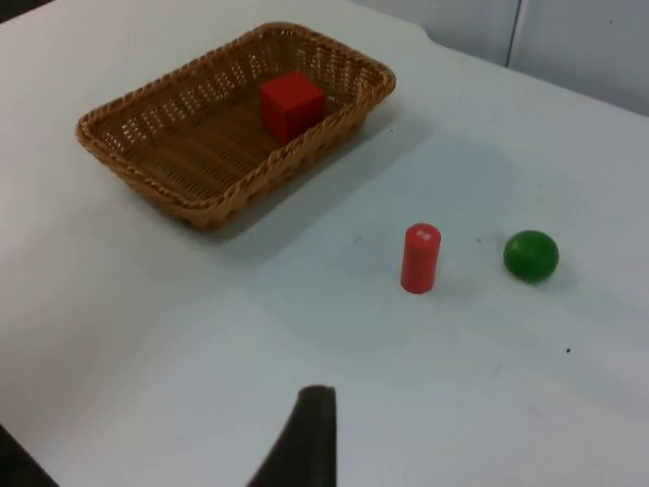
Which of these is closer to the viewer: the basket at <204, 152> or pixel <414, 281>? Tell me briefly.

Pixel <414, 281> is in front.

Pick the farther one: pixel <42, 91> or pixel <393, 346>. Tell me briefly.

I'd go with pixel <42, 91>.

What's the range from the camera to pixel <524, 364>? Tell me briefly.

0.477 meters or so.

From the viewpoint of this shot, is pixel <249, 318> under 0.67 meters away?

yes

